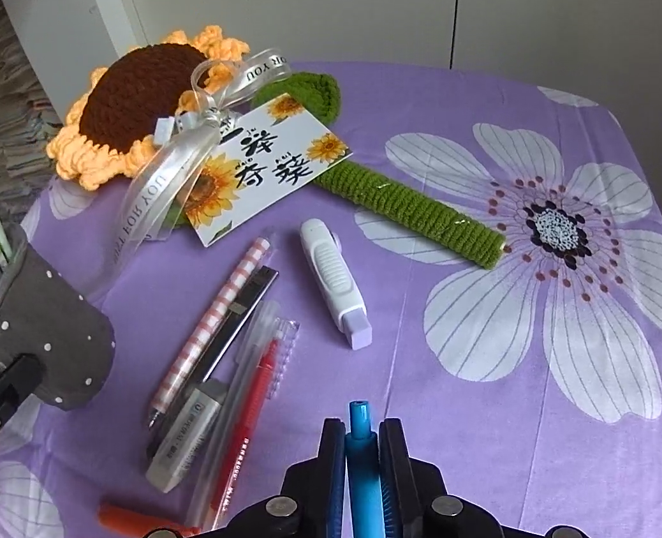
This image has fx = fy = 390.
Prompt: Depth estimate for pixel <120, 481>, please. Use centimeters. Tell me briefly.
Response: Looking through the camera, pixel <120, 481> is about 17 cm away.

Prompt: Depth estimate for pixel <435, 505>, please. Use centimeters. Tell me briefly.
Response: Looking through the camera, pixel <435, 505> is about 7 cm away.

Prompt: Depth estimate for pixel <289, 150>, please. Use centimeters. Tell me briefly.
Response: Looking through the camera, pixel <289, 150> is about 25 cm away.

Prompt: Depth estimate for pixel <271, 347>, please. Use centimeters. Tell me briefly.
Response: Looking through the camera, pixel <271, 347> is about 20 cm away.

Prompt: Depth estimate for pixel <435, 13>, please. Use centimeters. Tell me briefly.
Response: Looking through the camera, pixel <435, 13> is about 48 cm away.

